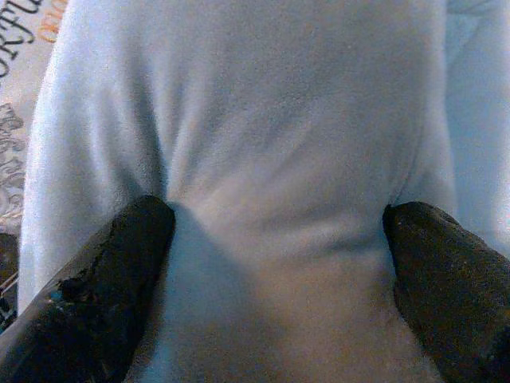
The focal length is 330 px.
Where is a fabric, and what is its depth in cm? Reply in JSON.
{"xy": [279, 120], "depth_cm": 8.5}
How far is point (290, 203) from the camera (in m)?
0.09
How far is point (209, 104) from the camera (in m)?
0.09
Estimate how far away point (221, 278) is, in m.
0.09
